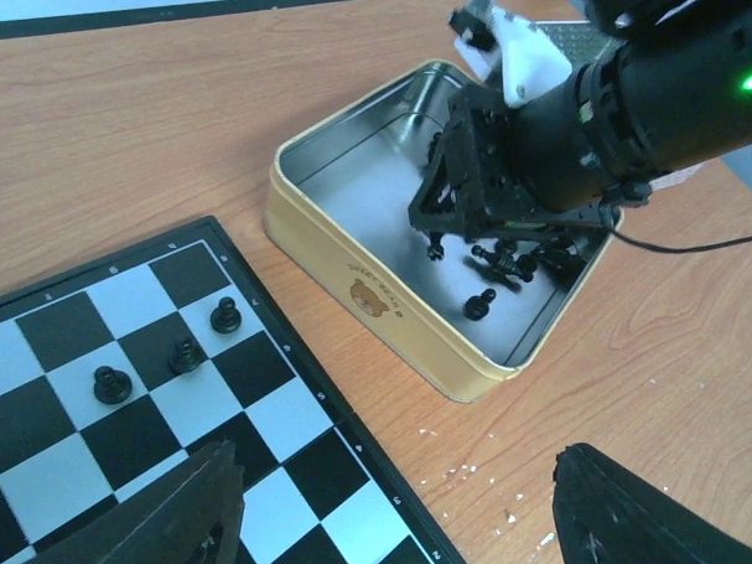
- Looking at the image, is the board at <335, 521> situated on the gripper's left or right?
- Left
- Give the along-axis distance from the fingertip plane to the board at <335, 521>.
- Roughly 9.1 cm
